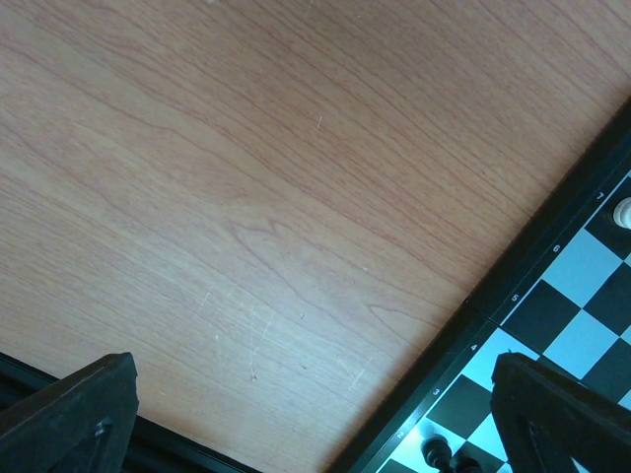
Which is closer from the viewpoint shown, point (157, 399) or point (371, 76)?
point (371, 76)

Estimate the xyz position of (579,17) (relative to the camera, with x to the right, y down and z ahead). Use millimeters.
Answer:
(126, -104, 179)

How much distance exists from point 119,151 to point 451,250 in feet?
0.559

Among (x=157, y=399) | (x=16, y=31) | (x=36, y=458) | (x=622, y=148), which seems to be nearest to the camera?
(x=36, y=458)

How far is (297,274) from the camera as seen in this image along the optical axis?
0.652 feet

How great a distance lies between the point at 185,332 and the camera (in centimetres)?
20.1

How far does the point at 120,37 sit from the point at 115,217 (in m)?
0.079

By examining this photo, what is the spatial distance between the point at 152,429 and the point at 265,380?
69 mm

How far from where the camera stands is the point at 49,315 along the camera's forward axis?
0.627ft

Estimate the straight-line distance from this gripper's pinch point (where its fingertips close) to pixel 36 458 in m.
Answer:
0.056

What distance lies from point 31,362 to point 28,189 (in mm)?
90

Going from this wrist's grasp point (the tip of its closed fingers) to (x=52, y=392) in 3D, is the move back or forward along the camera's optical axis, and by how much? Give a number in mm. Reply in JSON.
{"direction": "back", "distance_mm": 25}

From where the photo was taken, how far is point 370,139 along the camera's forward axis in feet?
0.606

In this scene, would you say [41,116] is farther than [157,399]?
No

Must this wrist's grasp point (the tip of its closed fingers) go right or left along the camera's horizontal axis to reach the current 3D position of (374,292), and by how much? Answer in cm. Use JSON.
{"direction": "right", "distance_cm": 3.2}

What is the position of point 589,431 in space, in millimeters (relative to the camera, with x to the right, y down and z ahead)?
(45, 31, 62)

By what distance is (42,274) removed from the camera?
0.609ft

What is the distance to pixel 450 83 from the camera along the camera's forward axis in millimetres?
182

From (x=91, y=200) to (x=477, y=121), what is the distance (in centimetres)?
18.9

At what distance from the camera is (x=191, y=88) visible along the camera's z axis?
171 millimetres

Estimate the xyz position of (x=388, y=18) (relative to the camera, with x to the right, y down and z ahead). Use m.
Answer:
(0.035, -0.099, 0.171)

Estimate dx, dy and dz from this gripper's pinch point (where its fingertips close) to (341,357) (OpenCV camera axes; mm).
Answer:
(16, 31, 118)

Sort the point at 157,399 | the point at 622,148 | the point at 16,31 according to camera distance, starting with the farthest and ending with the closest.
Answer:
the point at 157,399 > the point at 622,148 > the point at 16,31

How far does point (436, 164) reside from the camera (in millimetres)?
191

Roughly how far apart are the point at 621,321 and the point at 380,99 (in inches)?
6.97

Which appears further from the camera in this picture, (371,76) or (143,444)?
(143,444)

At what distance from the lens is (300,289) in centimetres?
20.1
